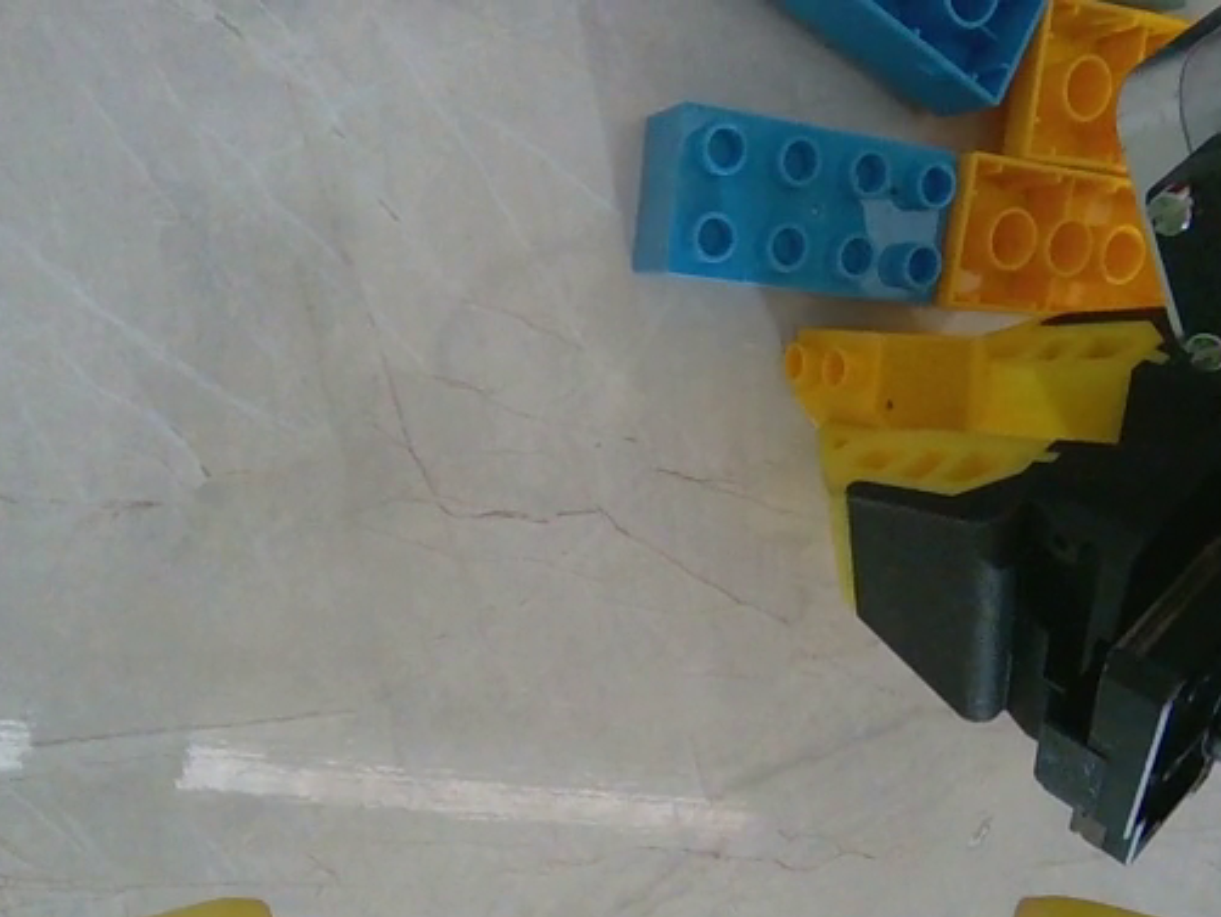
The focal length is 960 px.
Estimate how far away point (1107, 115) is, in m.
0.208
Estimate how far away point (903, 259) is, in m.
0.197
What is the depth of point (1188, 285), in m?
0.126
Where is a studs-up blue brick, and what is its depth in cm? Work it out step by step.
Location: (750, 200)
Endpoints: (642, 184), (944, 222)
Span in pixels = √((944 − 642)² + (222 − 184)²) = 304 px
Physical span ≈ 6.5 cm
Distance from the camera = focal length × physical span / span in pixels = 960 × 6.5 / 304 = 20.5 cm
